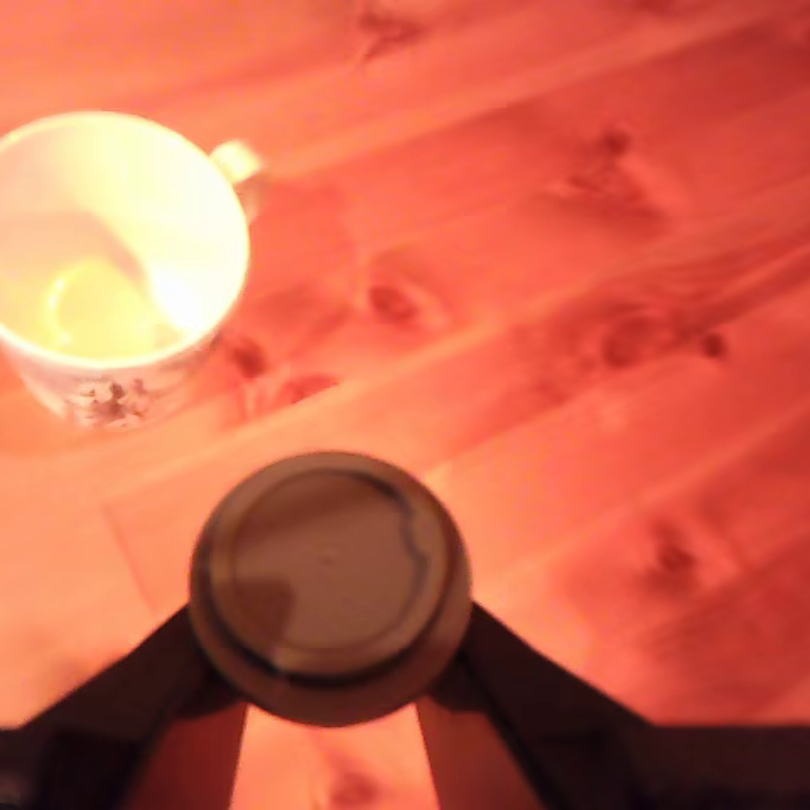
will need to grip the dark coffee capsule, how wide is it
Roughly is fine. Write numbers in words.
Thirty-five millimetres
Which one's further back, the dark coffee capsule or the coffee cup?
The coffee cup
